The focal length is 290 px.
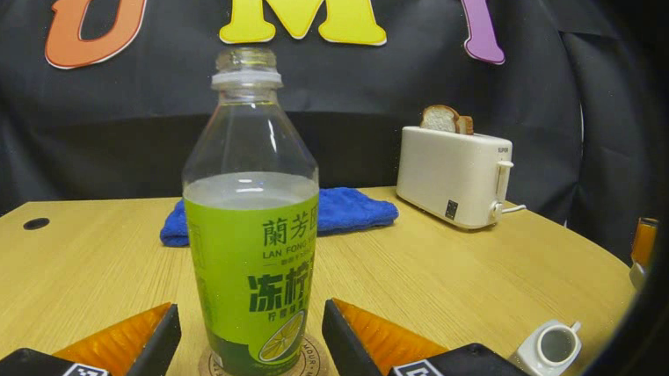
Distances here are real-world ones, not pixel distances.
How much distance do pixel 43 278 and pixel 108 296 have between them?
0.100 m

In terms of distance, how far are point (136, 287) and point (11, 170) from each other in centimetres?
59.0

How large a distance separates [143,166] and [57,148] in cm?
21.8

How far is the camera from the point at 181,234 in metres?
0.296

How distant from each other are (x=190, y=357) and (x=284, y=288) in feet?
0.377

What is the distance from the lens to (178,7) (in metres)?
0.389

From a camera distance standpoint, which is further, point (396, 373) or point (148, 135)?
point (148, 135)

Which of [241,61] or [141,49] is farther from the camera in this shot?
[141,49]

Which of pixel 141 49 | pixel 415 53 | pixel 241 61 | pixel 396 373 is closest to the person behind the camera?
pixel 396 373

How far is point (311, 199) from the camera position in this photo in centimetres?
11.2

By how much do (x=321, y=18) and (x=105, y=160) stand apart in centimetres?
55.3

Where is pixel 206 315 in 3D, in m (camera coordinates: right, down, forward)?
(-0.059, 0.073, 0.115)

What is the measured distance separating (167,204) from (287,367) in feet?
1.372

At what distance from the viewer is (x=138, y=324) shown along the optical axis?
3.65 inches

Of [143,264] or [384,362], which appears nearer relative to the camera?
[384,362]

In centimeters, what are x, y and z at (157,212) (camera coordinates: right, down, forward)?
(-28.7, 4.5, 39.3)

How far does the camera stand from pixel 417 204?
494 mm

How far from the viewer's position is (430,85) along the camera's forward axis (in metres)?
0.602

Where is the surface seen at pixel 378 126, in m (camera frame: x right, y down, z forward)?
(0.098, -0.145, 0.579)

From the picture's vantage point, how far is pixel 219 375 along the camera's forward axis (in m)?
0.126

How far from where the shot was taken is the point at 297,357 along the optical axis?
14.0 cm

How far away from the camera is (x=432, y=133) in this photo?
0.447 metres

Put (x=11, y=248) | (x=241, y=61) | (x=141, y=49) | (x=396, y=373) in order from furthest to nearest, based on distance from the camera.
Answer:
(x=141, y=49), (x=11, y=248), (x=241, y=61), (x=396, y=373)
